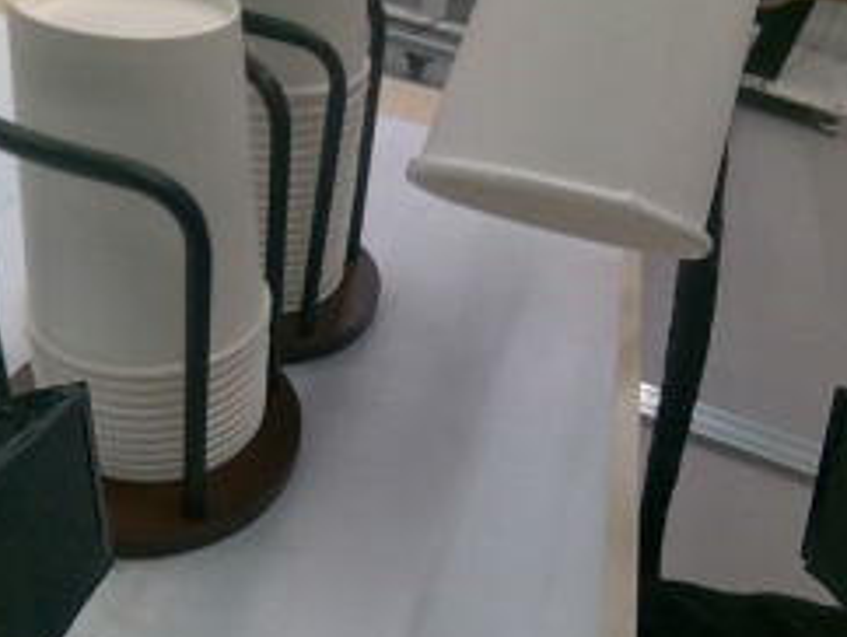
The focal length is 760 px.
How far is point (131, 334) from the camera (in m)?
0.208
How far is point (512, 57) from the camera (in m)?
0.155
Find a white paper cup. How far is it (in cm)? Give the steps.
Position in the image: (582, 152)
Opposite edges: (454, 71), (726, 124)
Size in the image = √((726 − 454)² + (124 − 71)²) = 277 px
Real size ≈ 5.8 cm
Depth = focal length × real size ÷ size in the image = 760 × 5.8 ÷ 277 = 15.9 cm
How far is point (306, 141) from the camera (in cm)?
26.8
